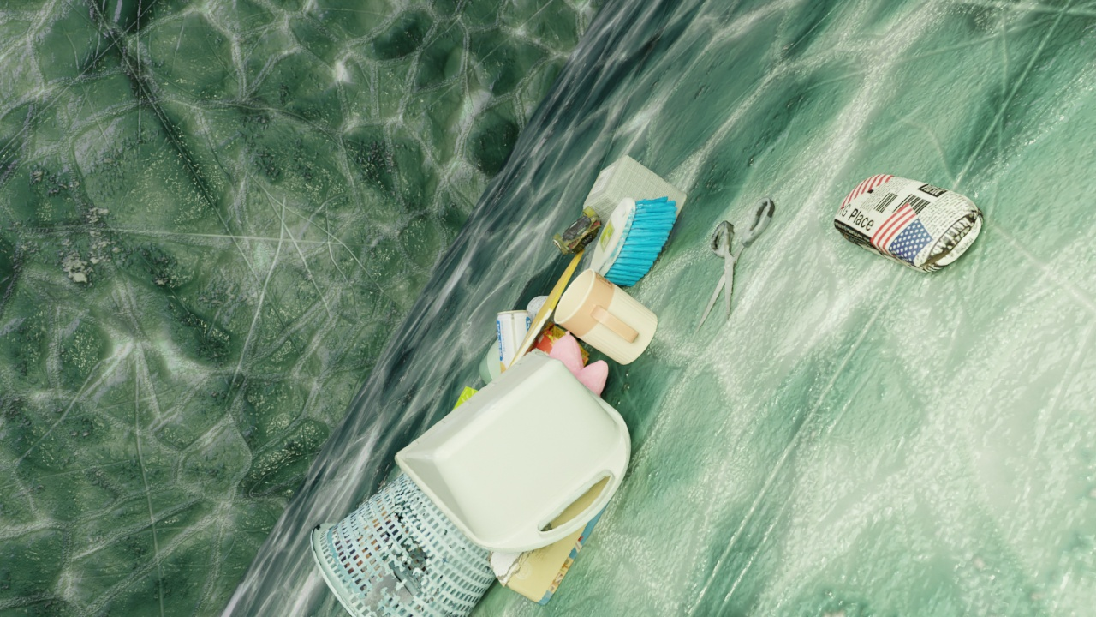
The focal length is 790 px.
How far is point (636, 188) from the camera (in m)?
1.118
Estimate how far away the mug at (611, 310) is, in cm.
98.1
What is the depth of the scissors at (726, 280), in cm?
89.9
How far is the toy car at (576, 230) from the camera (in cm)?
113.1
